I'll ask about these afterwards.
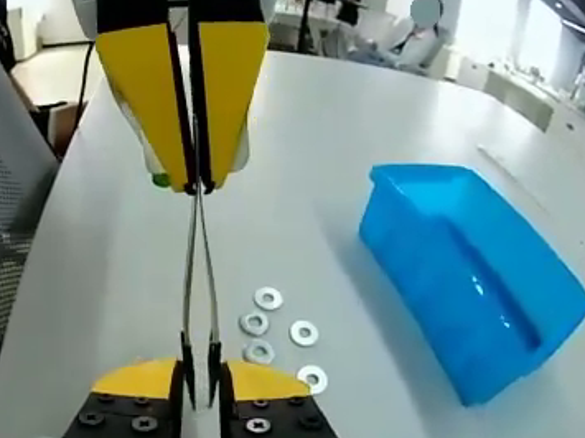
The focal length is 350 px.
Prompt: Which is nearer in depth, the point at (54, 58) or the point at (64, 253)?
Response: I'd say the point at (64, 253).

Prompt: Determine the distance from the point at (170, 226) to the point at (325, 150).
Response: ~20.1 centimeters

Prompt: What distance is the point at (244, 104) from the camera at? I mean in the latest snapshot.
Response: Roughly 8.5 centimeters.

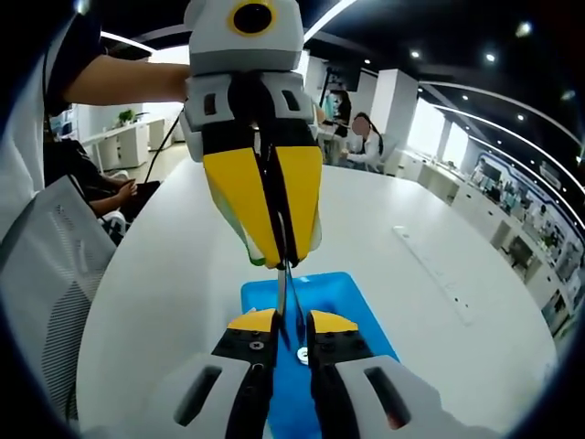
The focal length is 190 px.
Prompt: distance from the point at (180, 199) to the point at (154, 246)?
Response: Around 16.2 centimeters.

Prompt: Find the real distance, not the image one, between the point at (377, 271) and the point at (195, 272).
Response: Somewhere around 28.6 centimeters.

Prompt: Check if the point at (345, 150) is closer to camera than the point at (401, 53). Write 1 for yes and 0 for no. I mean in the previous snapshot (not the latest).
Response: 1

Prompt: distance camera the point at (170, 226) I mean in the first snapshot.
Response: I'd estimate 22.6 centimeters.

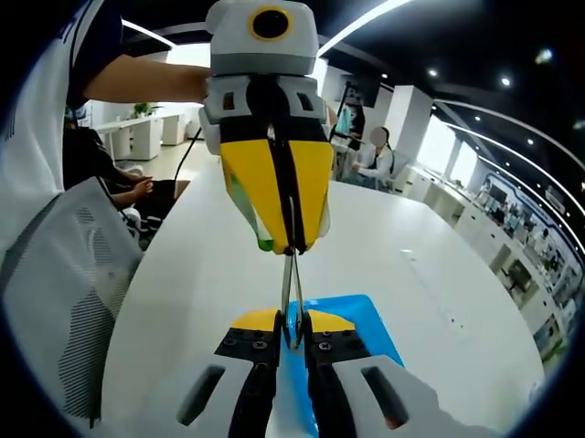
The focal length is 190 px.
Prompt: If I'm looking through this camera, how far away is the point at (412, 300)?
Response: The point at (412, 300) sits about 31.5 centimeters away.

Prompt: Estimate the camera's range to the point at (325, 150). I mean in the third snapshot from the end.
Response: That's 36.8 centimeters.

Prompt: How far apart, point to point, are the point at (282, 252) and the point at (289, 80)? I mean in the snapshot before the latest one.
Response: Looks like 11.4 centimeters.

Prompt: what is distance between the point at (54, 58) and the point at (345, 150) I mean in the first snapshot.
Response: Estimated: 396.8 centimeters.

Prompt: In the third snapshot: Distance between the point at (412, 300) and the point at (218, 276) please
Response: It comes to 36.4 centimeters.

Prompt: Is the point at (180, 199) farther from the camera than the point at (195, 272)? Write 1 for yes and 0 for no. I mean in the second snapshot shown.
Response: 1

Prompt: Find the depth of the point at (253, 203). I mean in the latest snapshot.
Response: It's 7.8 centimeters away.

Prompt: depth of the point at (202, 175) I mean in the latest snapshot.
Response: The point at (202, 175) sits about 57.8 centimeters away.

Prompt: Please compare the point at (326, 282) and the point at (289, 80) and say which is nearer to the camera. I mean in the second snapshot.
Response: The point at (289, 80) sits closer.

